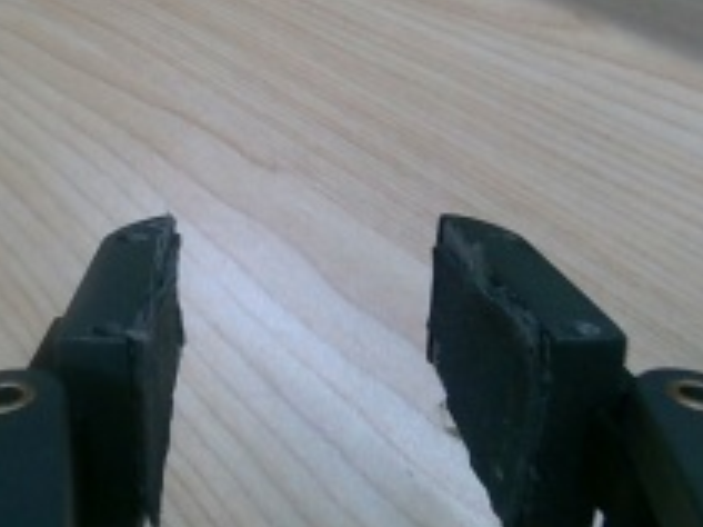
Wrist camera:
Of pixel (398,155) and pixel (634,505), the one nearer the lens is pixel (634,505).
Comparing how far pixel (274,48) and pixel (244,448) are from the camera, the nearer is pixel (244,448).
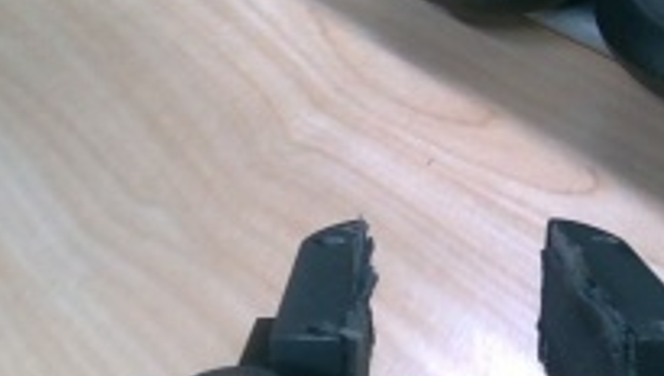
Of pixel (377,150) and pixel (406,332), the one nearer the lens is pixel (406,332).
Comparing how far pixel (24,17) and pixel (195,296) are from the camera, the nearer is pixel (195,296).
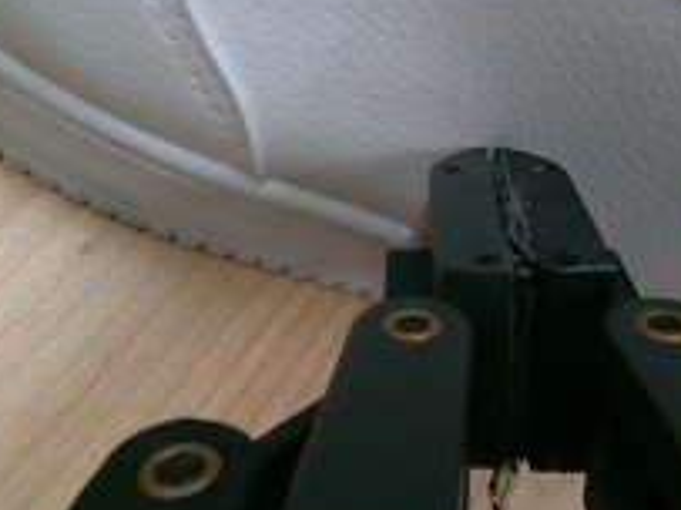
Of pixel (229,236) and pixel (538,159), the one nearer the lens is pixel (538,159).
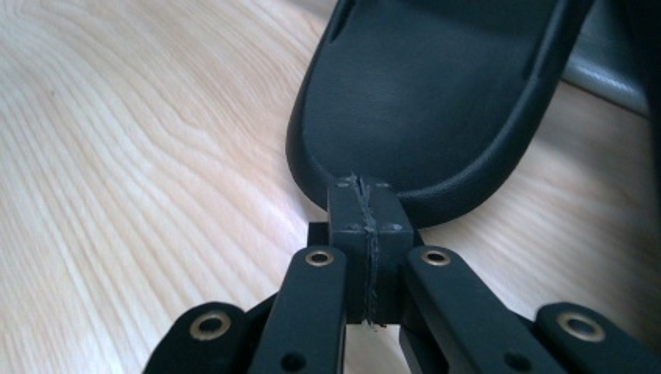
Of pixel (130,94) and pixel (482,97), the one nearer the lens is pixel (482,97).
